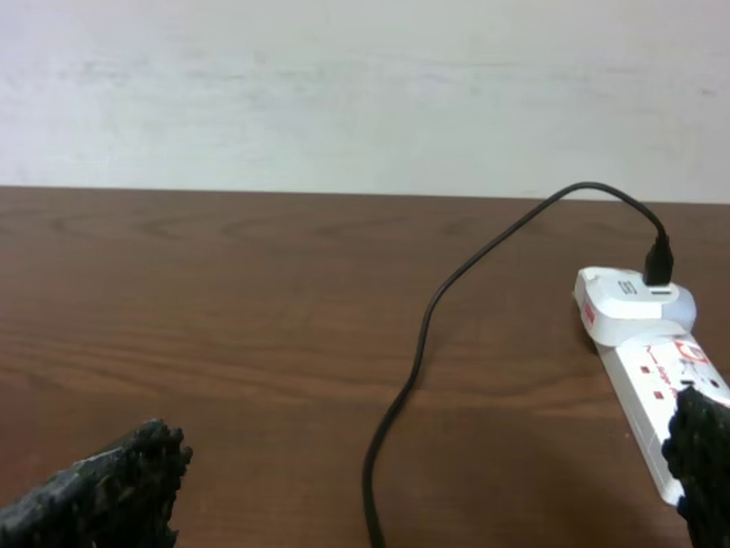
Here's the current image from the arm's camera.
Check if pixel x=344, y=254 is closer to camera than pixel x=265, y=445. no
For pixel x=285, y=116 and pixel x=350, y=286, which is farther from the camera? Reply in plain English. Pixel x=285, y=116, by depth.
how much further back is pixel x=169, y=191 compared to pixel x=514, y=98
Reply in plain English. It's 4.2 inches deeper.
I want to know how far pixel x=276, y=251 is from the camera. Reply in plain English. Approximately 20.0 inches.
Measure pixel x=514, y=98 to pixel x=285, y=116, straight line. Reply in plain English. It comes to 10.6 inches.
